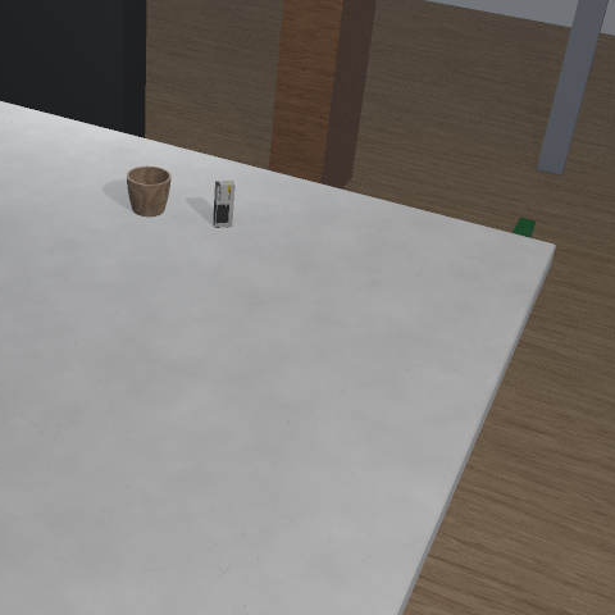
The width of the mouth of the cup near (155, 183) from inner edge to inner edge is 4.4 cm.
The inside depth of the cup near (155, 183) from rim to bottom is 3.6 cm.
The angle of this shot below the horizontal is 32 degrees.
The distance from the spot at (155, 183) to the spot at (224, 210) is 9.4 cm.
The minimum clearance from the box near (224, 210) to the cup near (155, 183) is 5.3 cm.
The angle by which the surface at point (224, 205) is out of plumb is 0 degrees.
